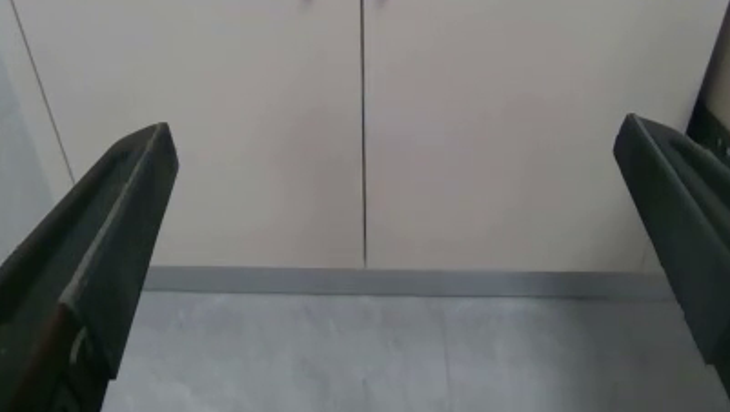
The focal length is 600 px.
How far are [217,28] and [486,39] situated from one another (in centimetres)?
30.9

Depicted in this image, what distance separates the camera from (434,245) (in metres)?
0.886

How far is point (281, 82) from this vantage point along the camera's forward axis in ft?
2.335

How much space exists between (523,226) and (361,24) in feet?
1.254

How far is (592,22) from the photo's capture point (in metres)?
0.664

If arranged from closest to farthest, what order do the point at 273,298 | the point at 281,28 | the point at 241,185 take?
the point at 281,28 → the point at 241,185 → the point at 273,298

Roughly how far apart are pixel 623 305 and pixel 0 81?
3.138 feet

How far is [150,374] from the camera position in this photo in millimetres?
900

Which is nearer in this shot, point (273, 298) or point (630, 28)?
point (630, 28)

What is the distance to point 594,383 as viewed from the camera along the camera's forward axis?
889mm

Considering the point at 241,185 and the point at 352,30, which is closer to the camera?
the point at 352,30

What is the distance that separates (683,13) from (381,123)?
0.367m

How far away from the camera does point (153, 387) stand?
2.904 ft

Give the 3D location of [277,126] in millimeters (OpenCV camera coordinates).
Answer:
(-113, -101, 752)

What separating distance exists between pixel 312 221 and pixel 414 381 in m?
0.280

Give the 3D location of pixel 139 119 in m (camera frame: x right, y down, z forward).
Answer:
(-0.286, -0.109, 0.740)

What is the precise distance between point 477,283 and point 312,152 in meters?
0.383

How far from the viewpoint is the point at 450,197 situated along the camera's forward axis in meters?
0.829

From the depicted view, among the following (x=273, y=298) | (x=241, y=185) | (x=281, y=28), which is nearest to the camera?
(x=281, y=28)

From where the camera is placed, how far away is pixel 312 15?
0.658 m

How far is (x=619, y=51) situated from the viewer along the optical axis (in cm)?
68.6

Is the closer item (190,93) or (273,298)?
(190,93)

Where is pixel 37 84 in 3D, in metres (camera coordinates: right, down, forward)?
(-0.402, -0.148, 0.709)
